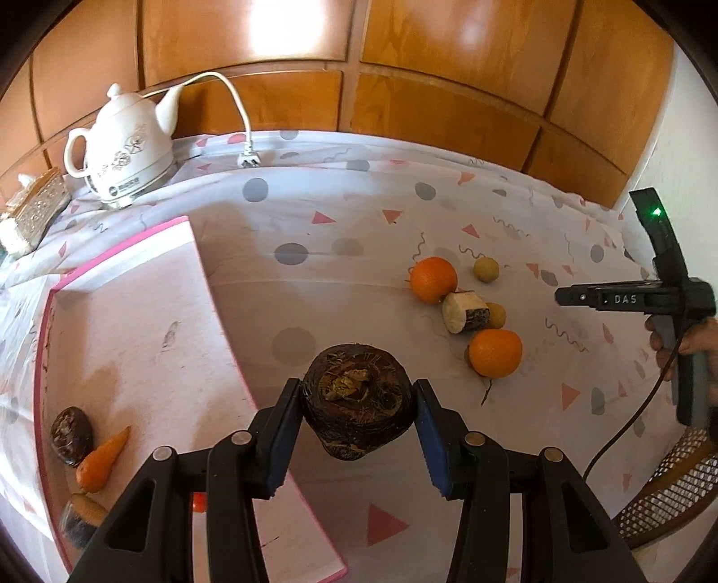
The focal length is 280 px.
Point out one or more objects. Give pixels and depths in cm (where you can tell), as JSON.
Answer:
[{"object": "dark brown rough root", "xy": [358, 399], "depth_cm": 9.8}, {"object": "tissue box", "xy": [34, 211]}, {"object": "carrot", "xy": [102, 460]}, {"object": "white teapot-style kettle", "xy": [124, 148]}]

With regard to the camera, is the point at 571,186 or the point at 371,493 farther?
the point at 571,186

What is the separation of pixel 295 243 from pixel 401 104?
33.3 centimetres

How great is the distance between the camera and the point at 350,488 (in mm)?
132

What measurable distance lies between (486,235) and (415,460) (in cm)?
28.2

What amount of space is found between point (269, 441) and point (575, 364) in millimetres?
279

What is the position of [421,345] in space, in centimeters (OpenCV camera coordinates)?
(4.8, 2.4, 19.9)

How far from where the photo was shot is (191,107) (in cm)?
31.2

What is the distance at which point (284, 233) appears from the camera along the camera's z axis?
25.3 centimetres

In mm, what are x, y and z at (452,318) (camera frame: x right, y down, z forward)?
(73, 5, 204)

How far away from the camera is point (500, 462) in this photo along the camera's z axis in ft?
0.205

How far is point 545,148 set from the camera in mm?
395

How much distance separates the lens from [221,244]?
0.234 m

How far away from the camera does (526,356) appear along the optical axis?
20.7cm

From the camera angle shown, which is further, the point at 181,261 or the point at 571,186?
the point at 571,186

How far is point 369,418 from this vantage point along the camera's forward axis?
0.310 ft

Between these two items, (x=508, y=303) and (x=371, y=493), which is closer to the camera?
(x=371, y=493)

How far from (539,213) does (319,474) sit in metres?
0.475
